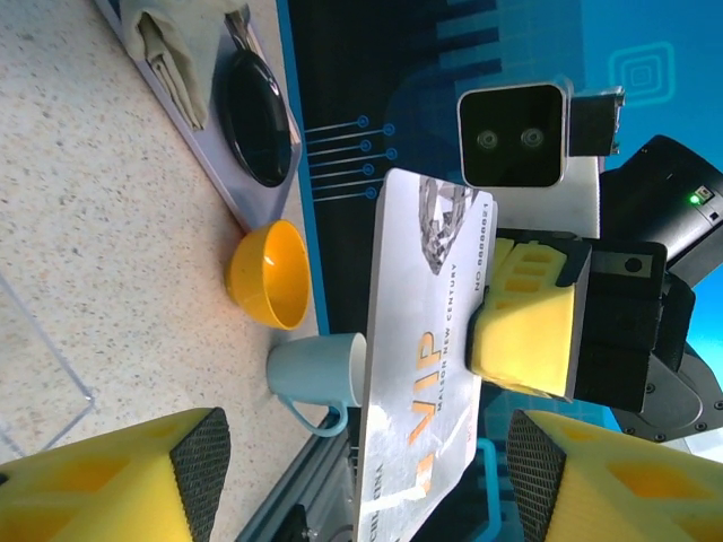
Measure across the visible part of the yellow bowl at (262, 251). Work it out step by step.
Physical size ~ 9.5 cm
Edge pixels: (267, 225), (267, 324)
Size in pixels = 324 - 225 = 99 px
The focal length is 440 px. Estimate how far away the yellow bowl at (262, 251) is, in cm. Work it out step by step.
Depth = focal length * physical size / size in pixels = 440 * 9.5 / 99 = 42.2 cm
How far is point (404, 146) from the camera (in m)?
0.68
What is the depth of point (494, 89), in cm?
17.7
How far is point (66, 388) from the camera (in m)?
0.27
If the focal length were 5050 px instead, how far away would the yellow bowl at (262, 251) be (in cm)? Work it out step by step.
Depth = focal length * physical size / size in pixels = 5050 * 9.5 / 99 = 484.6 cm
